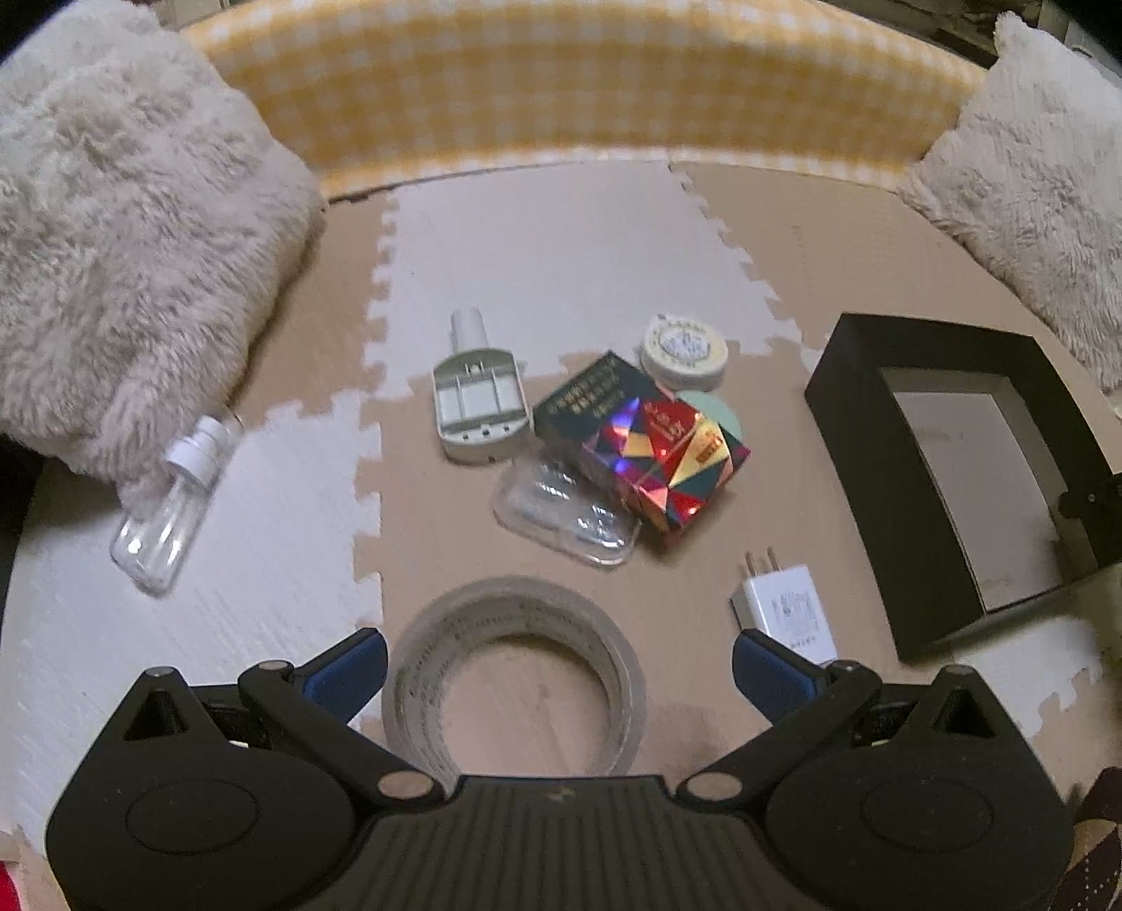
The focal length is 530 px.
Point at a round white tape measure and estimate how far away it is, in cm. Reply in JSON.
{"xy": [684, 352], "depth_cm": 28.3}
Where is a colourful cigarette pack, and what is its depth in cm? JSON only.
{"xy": [637, 441], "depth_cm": 22.9}
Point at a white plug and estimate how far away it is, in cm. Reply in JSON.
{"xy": [777, 602], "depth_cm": 20.8}
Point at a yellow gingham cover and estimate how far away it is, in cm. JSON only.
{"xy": [379, 93], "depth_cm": 32.9}
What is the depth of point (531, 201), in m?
0.399
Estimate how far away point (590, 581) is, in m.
0.238
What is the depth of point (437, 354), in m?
0.308
